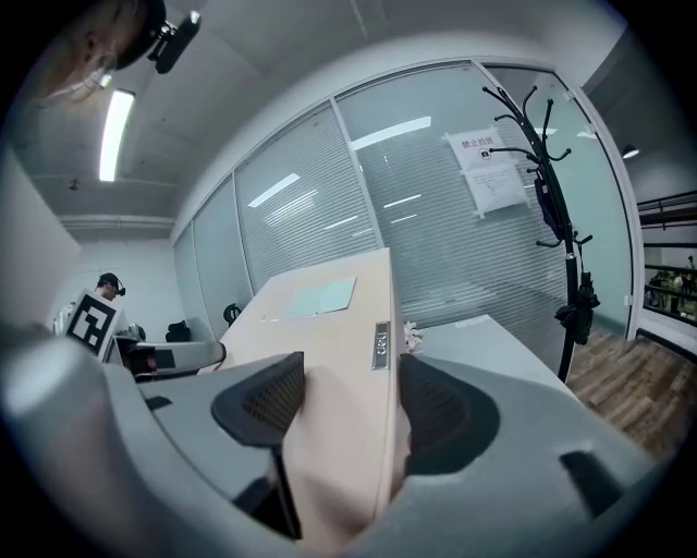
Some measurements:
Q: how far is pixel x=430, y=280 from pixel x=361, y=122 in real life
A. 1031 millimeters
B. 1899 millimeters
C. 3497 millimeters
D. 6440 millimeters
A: A
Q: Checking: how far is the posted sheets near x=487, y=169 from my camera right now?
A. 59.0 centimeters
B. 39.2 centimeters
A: A
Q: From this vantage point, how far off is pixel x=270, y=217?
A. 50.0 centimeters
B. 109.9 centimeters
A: B
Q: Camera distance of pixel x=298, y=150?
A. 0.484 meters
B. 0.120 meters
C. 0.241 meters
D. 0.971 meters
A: D
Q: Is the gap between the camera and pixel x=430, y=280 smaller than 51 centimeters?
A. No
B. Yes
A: A
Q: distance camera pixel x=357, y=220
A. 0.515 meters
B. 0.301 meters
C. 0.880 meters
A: C
